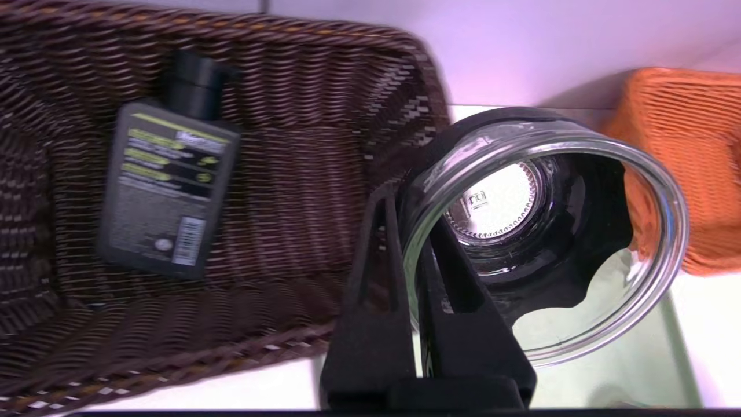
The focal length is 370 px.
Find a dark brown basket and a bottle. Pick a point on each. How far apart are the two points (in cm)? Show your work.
Dark brown basket: pixel (114, 332), depth ≈ 20.9 cm
Bottle: pixel (176, 146), depth ≈ 23.4 cm
Gap in the image plane ≈ 11.1 cm
Depth gap = 23.4 - 20.9 = 2.5 cm
Total distance = √(gap in the image plane² + depth gap²) = √(11.1² + 2.5²) = 11.4 cm
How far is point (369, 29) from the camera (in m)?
0.249
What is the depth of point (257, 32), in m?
0.224
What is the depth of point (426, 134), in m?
0.261
